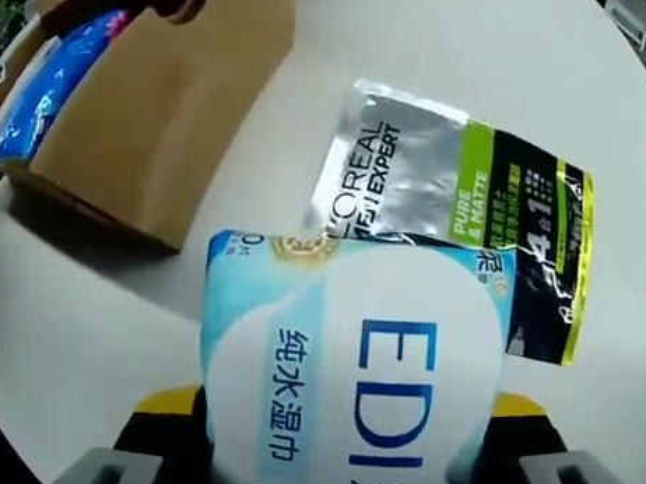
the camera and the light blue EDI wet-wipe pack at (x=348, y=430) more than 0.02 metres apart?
Yes
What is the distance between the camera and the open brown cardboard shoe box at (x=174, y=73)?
0.084 metres
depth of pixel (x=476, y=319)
0.063 metres
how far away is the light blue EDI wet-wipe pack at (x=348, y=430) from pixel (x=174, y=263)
0.115 metres
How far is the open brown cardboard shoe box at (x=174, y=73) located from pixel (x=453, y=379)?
0.129 metres
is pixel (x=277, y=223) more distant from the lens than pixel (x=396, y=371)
Yes
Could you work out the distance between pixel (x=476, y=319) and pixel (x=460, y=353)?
0.009 metres
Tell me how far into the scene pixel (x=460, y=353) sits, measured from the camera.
0.059 metres
